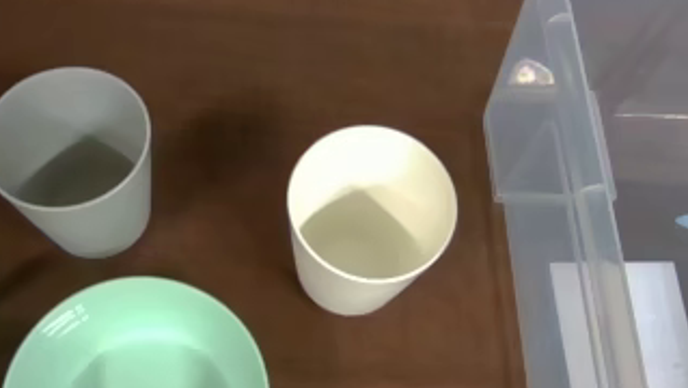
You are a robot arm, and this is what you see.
Checking pixel x=671, y=74 against pixel x=529, y=70, the farther from the camera turns out to be pixel x=671, y=74.
The real-world distance between pixel x=600, y=231 and pixel x=671, y=74 is approximately 0.217 m.
The actual distance between pixel x=294, y=382 and pixel x=529, y=70 is close to 0.196 m.
